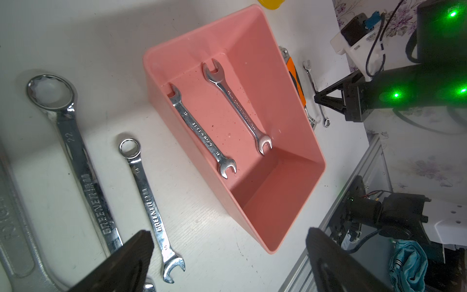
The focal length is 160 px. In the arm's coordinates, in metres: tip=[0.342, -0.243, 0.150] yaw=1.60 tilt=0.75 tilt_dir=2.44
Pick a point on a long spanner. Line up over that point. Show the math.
Long spanner: pixel (226, 162)
Where the gripper would land: (175, 191)
Offset right in the picture ≈ 0.074 m
Offset up in the picture ≈ 0.034 m
Picture right, in the arm's axes = (cos(yaw), sin(yaw)) = (cos(1.60), sin(1.60)) = (-0.029, 1.000)
Picture up, in the arm's axes = (-sin(yaw), cos(yaw)) = (-1.000, -0.029)
Move = offset right × picture right + offset up × picture up = 0.074 × (-0.029, 1.000) + 0.034 × (-1.000, -0.029) = (-0.036, 0.073) m
Goal = tip + move = (0.342, -0.243) + (-0.036, 0.073) = (0.306, -0.170) m
Distance to move = √((-0.036)² + 0.073²) = 0.081 m
Lined up before the move (within 0.02 m)? 0.081 ≥ 0.02, so no
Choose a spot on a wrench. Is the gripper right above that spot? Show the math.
Wrench: pixel (216, 77)
Where the gripper would land: (175, 191)
Offset right in the picture ≈ 0.057 m
Offset up in the picture ≈ 0.154 m
Picture right, in the arm's axes = (cos(yaw), sin(yaw)) = (cos(1.60), sin(1.60)) = (-0.029, 1.000)
Picture up, in the arm's axes = (-sin(yaw), cos(yaw)) = (-1.000, -0.029)
Move = offset right × picture right + offset up × picture up = 0.057 × (-0.029, 1.000) + 0.154 × (-1.000, -0.029) = (-0.156, 0.053) m
Goal = tip + move = (0.342, -0.243) + (-0.156, 0.053) = (0.186, -0.190) m
Distance to move = √((-0.156)² + 0.053²) = 0.165 m
Lined up (within 0.02 m)? 0.165 ≥ 0.02, so no
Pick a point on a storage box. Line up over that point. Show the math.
Storage box: pixel (263, 195)
Where the gripper would land: (175, 191)
Offset right in the picture ≈ 0.140 m
Offset up in the picture ≈ -0.019 m
Picture right, in the arm's axes = (cos(yaw), sin(yaw)) = (cos(1.60), sin(1.60)) = (-0.029, 1.000)
Picture up, in the arm's axes = (-sin(yaw), cos(yaw)) = (-1.000, -0.029)
Move = offset right × picture right + offset up × picture up = 0.140 × (-0.029, 1.000) + (-0.019) × (-1.000, -0.029) = (0.015, 0.141) m
Goal = tip + move = (0.342, -0.243) + (0.015, 0.141) = (0.357, -0.102) m
Distance to move = √(0.015² + 0.141²) = 0.142 m
Lined up before the move (within 0.02 m)? 0.142 ≥ 0.02, so no
